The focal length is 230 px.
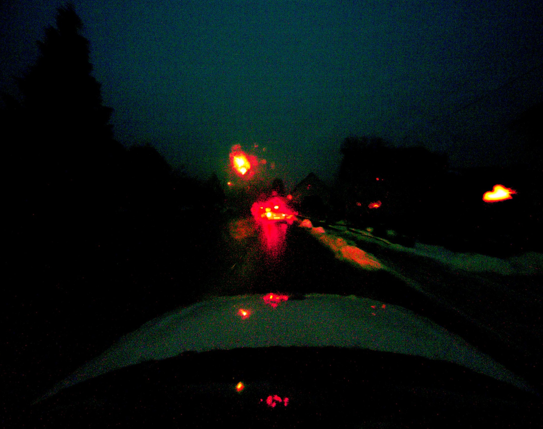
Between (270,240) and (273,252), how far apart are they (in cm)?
237

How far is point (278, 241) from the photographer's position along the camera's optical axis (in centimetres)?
1008

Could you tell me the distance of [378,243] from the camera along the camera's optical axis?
8881 mm

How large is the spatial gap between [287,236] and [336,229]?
14.9 ft

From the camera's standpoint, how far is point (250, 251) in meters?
7.97

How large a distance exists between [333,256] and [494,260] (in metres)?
3.77

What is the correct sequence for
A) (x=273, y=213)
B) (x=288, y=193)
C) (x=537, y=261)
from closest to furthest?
(x=537, y=261)
(x=273, y=213)
(x=288, y=193)

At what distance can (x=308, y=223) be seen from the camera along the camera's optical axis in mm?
16907

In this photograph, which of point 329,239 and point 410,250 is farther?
point 329,239

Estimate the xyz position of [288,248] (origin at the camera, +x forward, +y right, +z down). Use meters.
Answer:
(8.36, 0.63, 1.18)

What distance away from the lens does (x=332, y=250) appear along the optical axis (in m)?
7.82

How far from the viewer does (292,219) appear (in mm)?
23918

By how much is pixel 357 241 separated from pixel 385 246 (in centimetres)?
162

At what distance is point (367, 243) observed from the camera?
8879 millimetres

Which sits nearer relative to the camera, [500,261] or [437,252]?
[500,261]

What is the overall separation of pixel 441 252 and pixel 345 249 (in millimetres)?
3516

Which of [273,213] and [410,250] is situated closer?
[410,250]

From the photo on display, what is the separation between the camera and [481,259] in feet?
17.2

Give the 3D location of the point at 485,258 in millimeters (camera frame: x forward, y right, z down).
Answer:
(5266, 4987, 1002)

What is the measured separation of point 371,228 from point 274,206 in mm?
10342

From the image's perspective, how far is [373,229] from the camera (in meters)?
10.6

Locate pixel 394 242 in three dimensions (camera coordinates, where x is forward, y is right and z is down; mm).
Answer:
(8432, 4494, 1026)

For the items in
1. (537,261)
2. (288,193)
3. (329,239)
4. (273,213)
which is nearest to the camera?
(537,261)
